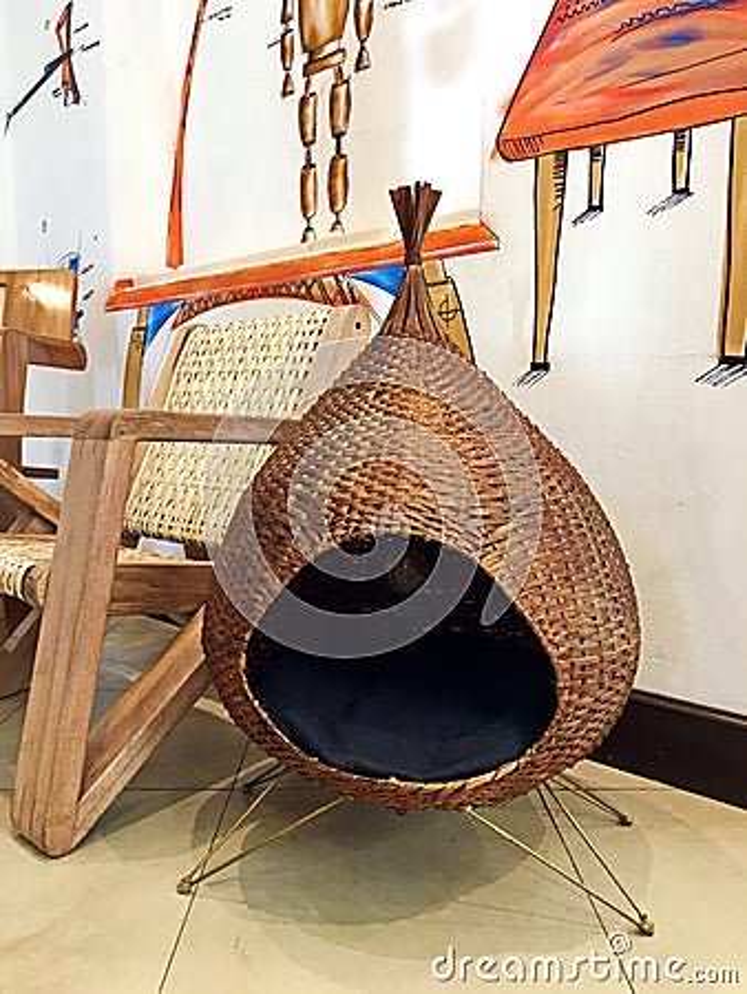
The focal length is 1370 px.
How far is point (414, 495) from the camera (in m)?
1.509
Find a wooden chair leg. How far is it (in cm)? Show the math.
Pixel: (74, 668)
Edge pixels: (65, 853), (109, 442)
Apparent span = √((109 − 65)² + (853 − 442)²) = 413 px
Physical span ≈ 51.3 cm
Depth = focal length × physical span ÷ apparent span = 1370 × 51.3 ÷ 413 = 170.2 cm
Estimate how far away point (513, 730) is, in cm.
156.9
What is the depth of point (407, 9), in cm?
231.6
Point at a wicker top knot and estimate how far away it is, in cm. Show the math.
Pixel: (414, 283)
Edge pixels: (412, 186), (421, 341)
Apparent span = √((421 − 412)² + (341 − 186)²) = 155 px
Physical span ≈ 18.9 cm
Depth = focal length × physical span ÷ apparent span = 1370 × 18.9 ÷ 155 = 167.1 cm
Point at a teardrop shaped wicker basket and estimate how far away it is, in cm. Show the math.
Pixel: (434, 506)
Edge pixels: (394, 193), (509, 798)
Apparent span = √((509 − 394)² + (798 − 193)²) = 616 px
Physical span ≈ 70.1 cm
Depth = focal length × physical span ÷ apparent span = 1370 × 70.1 ÷ 616 = 155.9 cm
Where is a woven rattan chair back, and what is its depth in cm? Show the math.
Pixel: (235, 389)
Edge pixels: (135, 535), (314, 308)
Apparent span = √((314 − 135)² + (535 − 308)²) = 289 px
Physical span ≈ 46.8 cm
Depth = focal length × physical span ÷ apparent span = 1370 × 46.8 ÷ 289 = 221.9 cm
